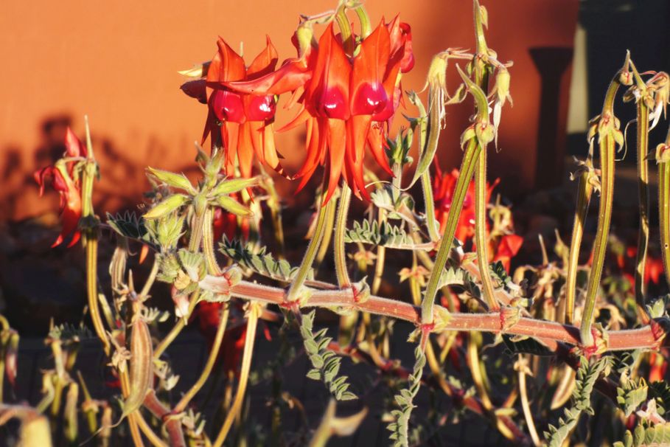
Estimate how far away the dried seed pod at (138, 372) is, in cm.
95.1
